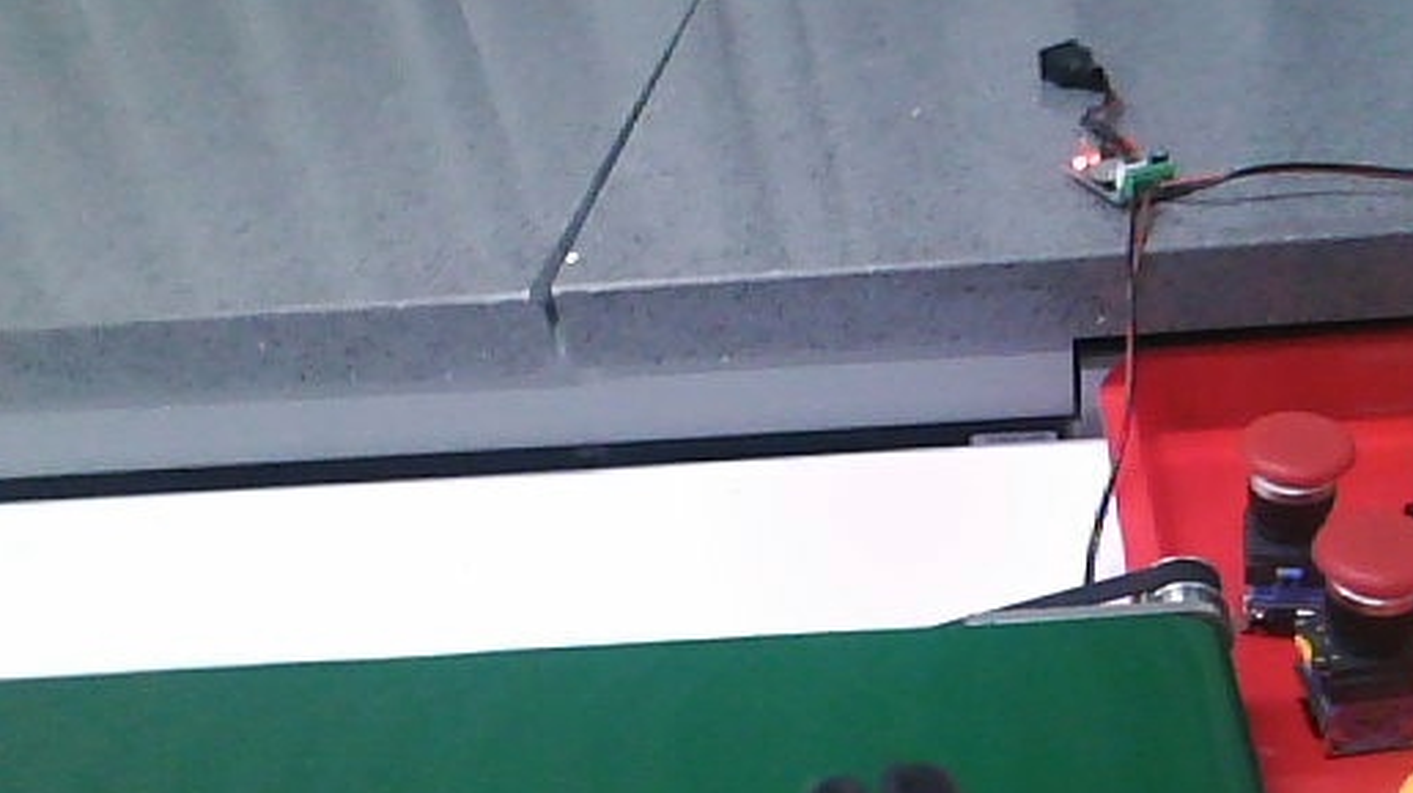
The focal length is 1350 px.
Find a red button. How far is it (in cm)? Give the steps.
Pixel: (1301, 451)
Endpoints: (1244, 450), (1354, 450)
Size in the image = 1354 - 1244 = 110 px
Real size ~ 3.5 cm
Depth = focal length * real size / size in the image = 1350 * 3.5 / 110 = 43.0 cm
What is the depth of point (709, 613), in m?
0.541
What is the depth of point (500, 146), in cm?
69.7
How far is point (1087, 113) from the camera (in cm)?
61.7
